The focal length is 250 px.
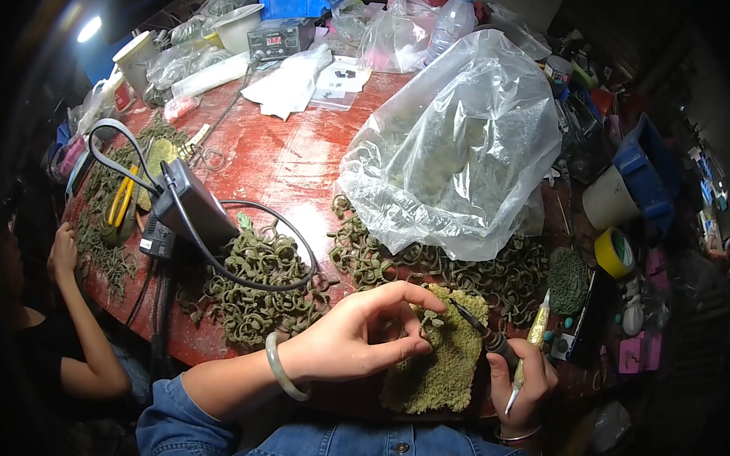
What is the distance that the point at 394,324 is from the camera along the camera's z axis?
0.743 feet

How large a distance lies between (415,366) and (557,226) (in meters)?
0.322

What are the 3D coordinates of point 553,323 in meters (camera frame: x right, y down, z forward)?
(0.277, 0.140, 0.271)

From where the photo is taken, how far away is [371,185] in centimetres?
23.5

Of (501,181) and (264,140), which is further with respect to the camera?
(264,140)

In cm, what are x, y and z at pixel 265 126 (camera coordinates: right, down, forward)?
(-16.5, -16.8, 36.6)

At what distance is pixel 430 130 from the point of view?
21.8 centimetres

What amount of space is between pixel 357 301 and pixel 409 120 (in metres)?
0.195

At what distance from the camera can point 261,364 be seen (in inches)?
7.22

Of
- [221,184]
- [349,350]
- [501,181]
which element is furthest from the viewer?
[221,184]

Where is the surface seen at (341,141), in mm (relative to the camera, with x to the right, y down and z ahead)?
(-35, -129, 357)

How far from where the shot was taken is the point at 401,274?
29.1 centimetres

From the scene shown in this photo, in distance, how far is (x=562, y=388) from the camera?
0.231 meters

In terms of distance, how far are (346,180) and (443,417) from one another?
0.306 meters

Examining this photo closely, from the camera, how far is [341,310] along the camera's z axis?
19.2 centimetres

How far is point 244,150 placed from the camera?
347 mm

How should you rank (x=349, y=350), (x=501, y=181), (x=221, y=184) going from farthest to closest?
(x=221, y=184), (x=501, y=181), (x=349, y=350)

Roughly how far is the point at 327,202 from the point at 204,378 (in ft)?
0.841

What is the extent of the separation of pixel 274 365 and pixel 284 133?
32.6cm

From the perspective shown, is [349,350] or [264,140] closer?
[349,350]

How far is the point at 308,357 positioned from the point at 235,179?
0.900 ft

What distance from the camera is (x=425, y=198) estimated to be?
257 millimetres
